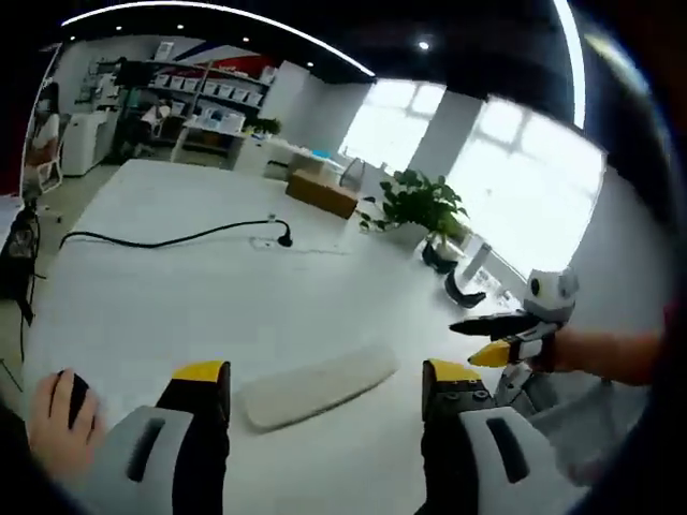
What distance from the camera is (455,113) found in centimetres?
223.1

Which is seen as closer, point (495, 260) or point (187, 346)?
point (187, 346)

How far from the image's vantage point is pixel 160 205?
1.445ft

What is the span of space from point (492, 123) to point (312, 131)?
14.430ft

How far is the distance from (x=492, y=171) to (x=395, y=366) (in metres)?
2.64

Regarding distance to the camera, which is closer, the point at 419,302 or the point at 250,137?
the point at 419,302

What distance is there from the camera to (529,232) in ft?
5.53

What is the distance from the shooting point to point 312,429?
0.21 meters

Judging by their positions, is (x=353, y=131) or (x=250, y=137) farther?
(x=353, y=131)

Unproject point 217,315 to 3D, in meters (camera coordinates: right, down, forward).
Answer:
(-0.174, 0.083, 0.296)

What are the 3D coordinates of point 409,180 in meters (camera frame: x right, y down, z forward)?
(0.333, -0.355, 0.939)

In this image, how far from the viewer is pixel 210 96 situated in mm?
3424

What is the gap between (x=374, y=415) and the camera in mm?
259

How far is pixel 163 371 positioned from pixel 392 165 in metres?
3.61

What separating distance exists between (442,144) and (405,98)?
4.554ft

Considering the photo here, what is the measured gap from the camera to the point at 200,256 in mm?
378

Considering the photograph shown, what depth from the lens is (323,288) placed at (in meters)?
0.47

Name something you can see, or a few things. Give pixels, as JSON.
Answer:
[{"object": "black cable", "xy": [155, 245]}]
